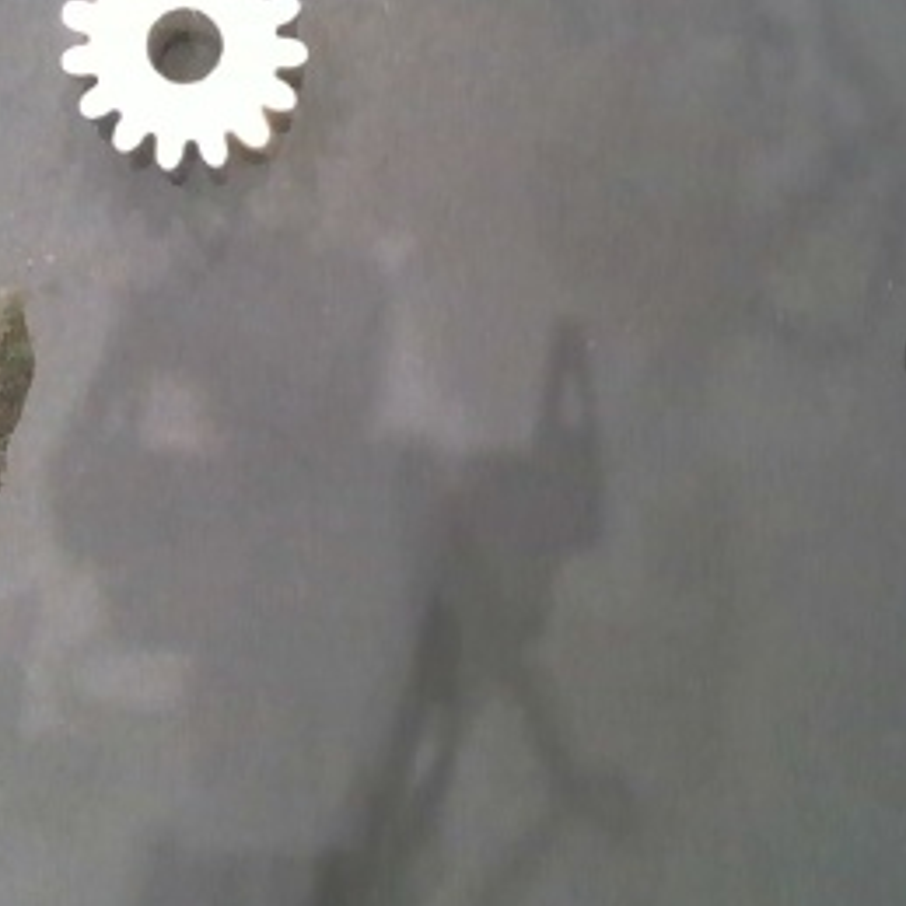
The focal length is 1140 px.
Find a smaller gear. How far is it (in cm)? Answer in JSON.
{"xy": [190, 57], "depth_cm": 24.8}
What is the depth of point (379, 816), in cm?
28.1
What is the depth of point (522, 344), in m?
0.271
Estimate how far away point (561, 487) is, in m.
0.275
